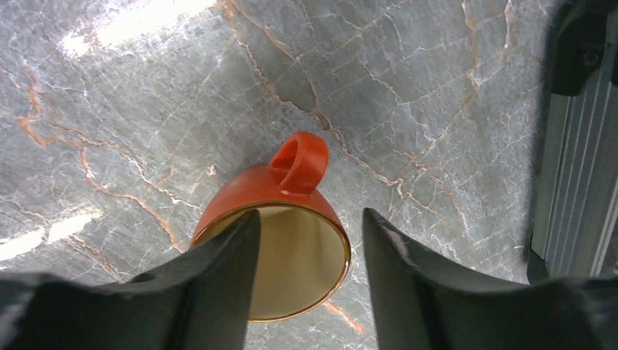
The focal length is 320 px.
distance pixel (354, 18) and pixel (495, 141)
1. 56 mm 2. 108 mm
2.
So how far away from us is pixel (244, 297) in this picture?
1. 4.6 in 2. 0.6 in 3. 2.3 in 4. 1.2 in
1.
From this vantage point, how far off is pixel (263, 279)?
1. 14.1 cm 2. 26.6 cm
1.
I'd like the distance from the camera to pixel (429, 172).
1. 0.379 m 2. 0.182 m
2.
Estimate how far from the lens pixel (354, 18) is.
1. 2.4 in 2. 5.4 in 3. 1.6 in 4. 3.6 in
2.
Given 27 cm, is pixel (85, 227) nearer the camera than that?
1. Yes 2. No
1.
